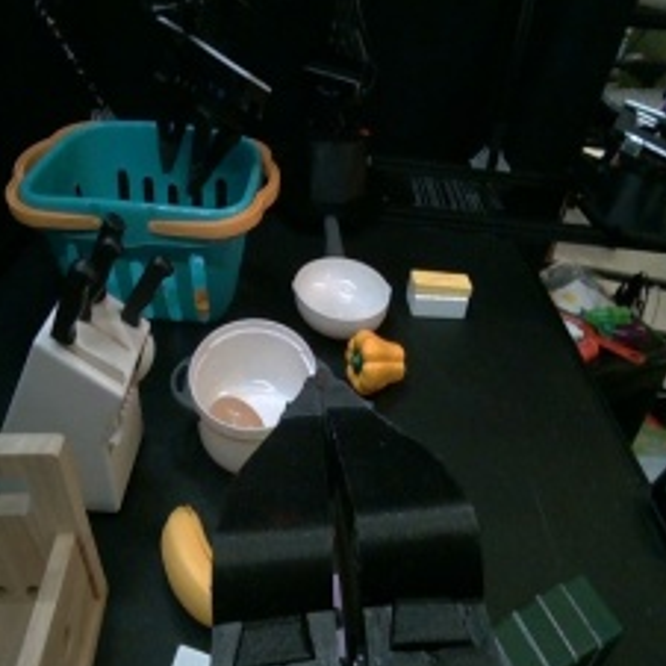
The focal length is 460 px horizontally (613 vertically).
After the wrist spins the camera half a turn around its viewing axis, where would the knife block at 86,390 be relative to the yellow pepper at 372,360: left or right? right
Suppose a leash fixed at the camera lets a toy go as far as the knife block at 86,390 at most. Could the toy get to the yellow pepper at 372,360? no
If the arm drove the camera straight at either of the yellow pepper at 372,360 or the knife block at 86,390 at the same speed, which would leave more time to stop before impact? the yellow pepper
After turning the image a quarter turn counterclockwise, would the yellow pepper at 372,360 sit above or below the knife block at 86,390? above
